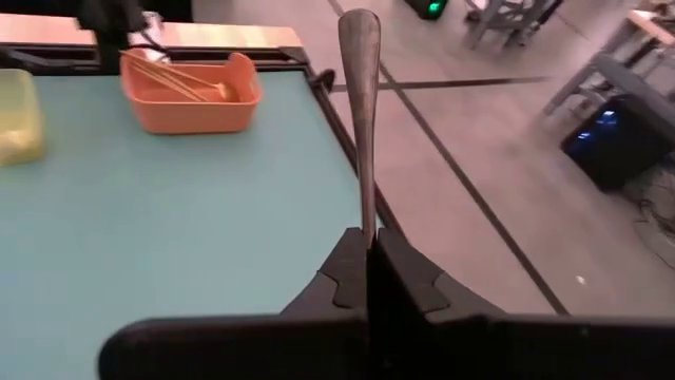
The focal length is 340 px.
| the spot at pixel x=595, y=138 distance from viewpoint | 89.8 in |
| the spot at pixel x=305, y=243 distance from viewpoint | 20.9 in |
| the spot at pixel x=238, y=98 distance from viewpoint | 25.5 in |
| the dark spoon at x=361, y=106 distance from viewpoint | 4.3 in |
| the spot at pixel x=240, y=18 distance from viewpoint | 94.8 in |
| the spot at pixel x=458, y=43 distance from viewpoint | 121.3 in |
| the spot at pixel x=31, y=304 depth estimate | 15.2 in |
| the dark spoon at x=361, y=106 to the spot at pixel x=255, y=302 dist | 16.0 in |
